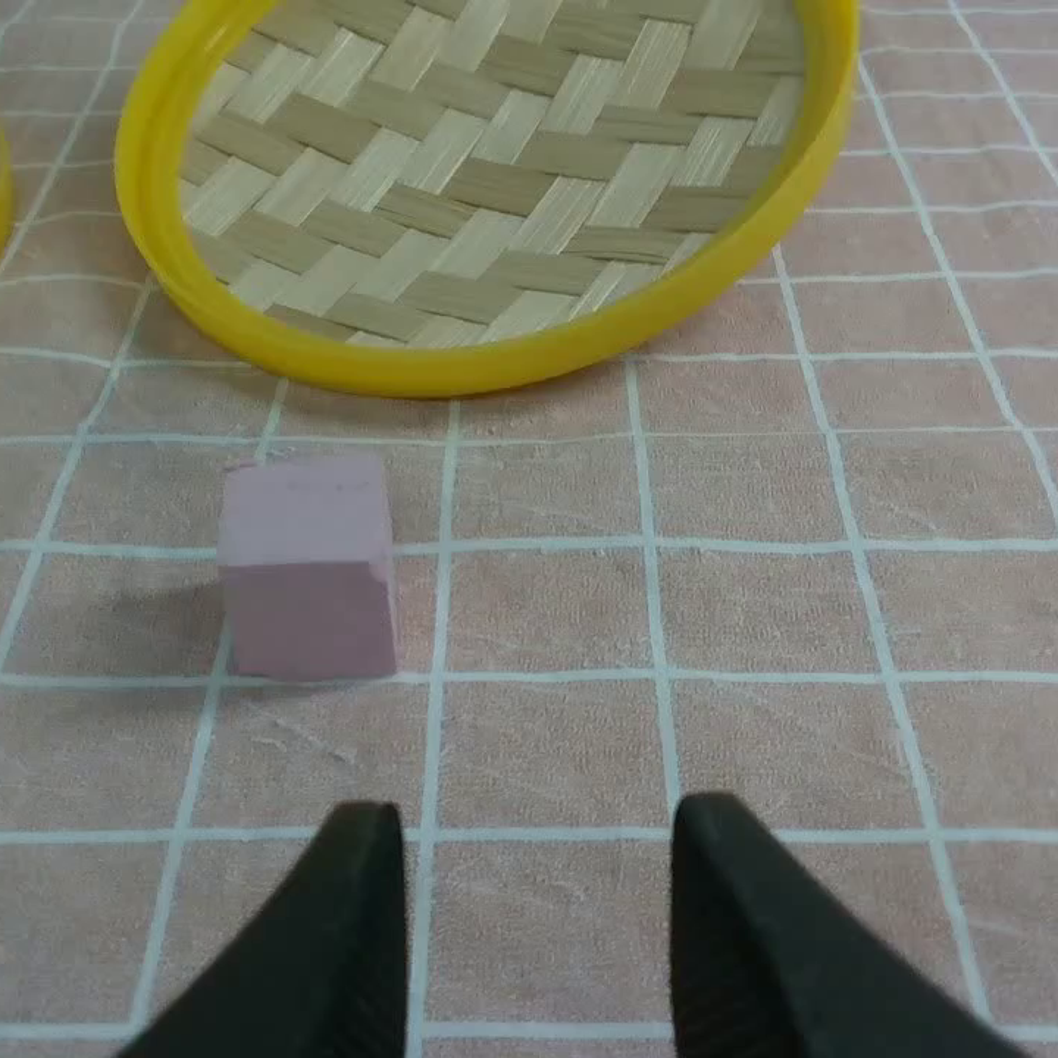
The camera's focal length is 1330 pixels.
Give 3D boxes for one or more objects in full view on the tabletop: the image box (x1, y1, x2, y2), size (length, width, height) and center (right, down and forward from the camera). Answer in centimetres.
1. pink block: [219, 454, 397, 680]; [3.4, 3.2, 3.5]; [-4.5, 1.0, 27.9] cm

